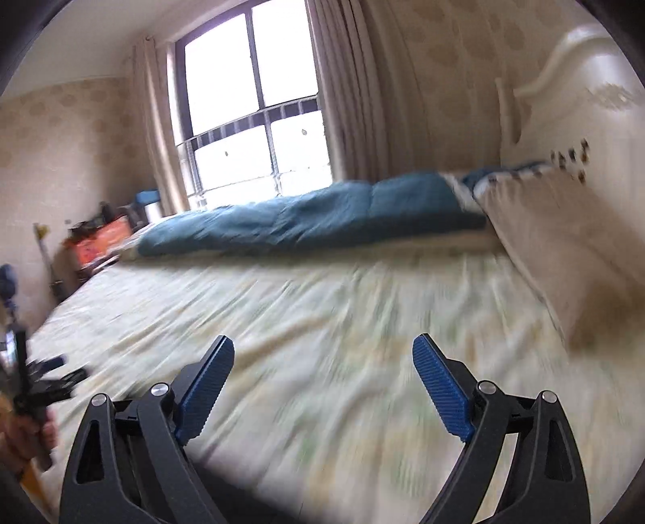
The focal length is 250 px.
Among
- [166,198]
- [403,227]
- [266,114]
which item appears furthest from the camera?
[166,198]

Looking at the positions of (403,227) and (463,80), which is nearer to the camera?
(403,227)

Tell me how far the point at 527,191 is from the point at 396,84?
991 mm

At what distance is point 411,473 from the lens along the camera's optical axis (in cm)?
15.0

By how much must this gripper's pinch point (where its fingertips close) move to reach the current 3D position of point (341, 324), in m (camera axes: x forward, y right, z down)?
(0.231, 0.022, 0.043)

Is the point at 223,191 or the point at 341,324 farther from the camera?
the point at 223,191

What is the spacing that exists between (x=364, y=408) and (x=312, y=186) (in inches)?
56.96

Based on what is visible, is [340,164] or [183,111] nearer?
[340,164]

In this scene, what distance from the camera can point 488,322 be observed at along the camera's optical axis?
0.295 m

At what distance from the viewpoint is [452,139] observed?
3.515ft

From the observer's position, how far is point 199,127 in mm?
1551

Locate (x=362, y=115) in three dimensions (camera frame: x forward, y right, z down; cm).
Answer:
(110.1, 19.3, -81.1)

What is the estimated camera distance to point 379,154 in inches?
47.89

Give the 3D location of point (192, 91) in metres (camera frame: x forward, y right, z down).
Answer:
(1.407, -1.089, -1.460)

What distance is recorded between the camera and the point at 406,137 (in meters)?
1.151

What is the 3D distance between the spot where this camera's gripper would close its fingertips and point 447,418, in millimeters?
75

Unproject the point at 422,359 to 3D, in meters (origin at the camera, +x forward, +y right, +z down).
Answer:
(0.099, 0.043, 0.039)

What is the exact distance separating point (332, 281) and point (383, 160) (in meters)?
1.022

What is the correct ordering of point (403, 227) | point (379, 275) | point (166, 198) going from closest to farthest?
point (379, 275), point (403, 227), point (166, 198)

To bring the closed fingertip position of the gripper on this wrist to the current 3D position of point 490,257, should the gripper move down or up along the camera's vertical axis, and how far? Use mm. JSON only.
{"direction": "up", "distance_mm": 65}

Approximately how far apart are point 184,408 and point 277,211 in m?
0.676

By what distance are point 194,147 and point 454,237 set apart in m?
1.955

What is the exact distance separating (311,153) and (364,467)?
5.029 feet

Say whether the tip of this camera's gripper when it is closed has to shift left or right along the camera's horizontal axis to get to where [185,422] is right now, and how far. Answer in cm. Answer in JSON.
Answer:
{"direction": "left", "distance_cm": 4.6}

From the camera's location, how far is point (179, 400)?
6.4 centimetres

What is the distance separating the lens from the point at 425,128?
3.619 ft

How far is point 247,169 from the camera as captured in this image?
1.609 m
